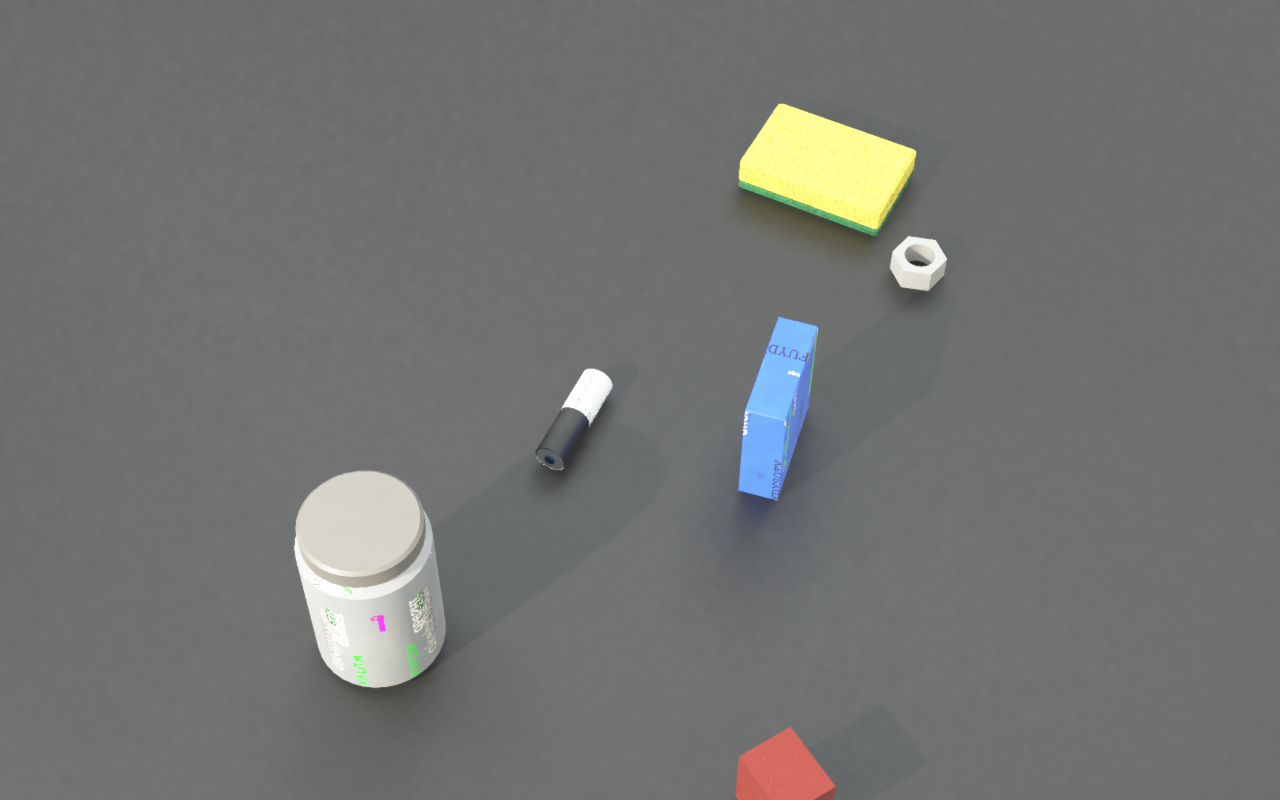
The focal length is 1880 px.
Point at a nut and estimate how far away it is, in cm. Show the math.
Position in the image: (922, 254)
Edge pixels: (891, 259), (944, 267)
Apparent size = sqrt((944 - 891)^2 + (267 - 259)^2) = 54 px
Actual size: about 3.6 cm
Distance from the camera = focal length * actual size / apparent size = 1880 * 3.6 / 54 = 125.3 cm
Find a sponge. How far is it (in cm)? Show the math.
Position in the image: (827, 169)
Edge pixels: (753, 142), (900, 195)
Apparent size = sqrt((900 - 753)^2 + (195 - 142)^2) = 156 px
Actual size: about 11.1 cm
Distance from the camera = focal length * actual size / apparent size = 1880 * 11.1 / 156 = 133.8 cm
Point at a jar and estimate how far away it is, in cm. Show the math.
Position in the image: (370, 578)
Edge pixels: (305, 591), (436, 565)
Apparent size = sqrt((436 - 305)^2 + (591 - 565)^2) = 134 px
Actual size: about 7.2 cm
Distance from the camera = focal length * actual size / apparent size = 1880 * 7.2 / 134 = 101.0 cm
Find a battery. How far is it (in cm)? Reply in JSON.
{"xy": [574, 419], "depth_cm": 118.6}
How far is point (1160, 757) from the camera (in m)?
1.07
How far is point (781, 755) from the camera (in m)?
1.01
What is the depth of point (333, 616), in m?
1.03
